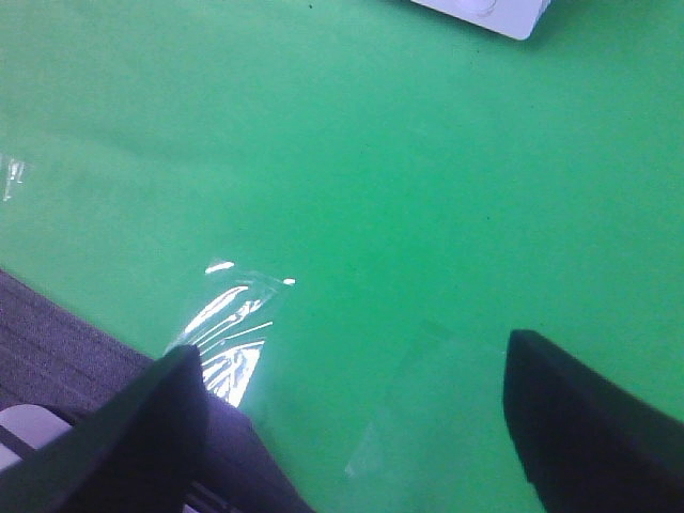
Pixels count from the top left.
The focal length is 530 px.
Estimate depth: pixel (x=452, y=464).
31.2 cm
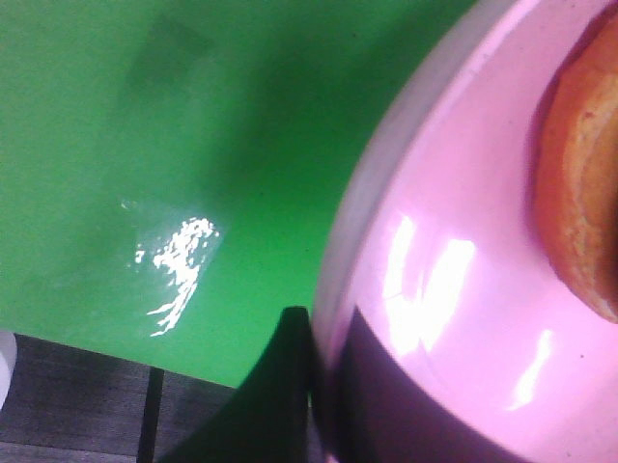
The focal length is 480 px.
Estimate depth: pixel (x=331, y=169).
19.9 cm
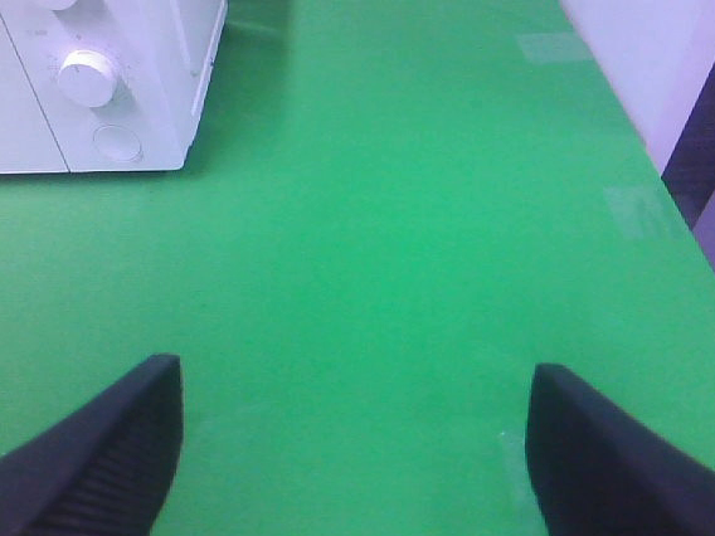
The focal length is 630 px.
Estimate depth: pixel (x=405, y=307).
44.6 cm
